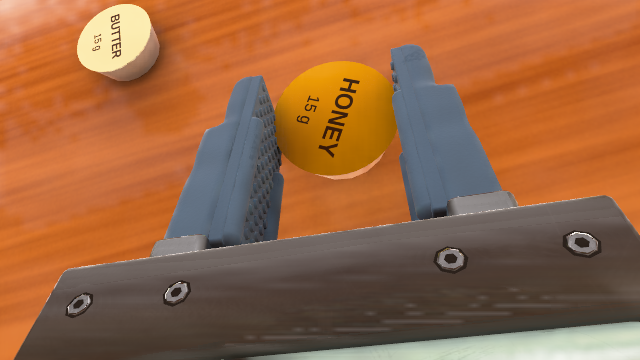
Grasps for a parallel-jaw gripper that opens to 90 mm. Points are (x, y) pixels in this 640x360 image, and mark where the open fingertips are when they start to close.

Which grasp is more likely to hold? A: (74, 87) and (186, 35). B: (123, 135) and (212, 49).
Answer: A

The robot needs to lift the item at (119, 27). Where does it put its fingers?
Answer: [[84, 90], [171, 13]]

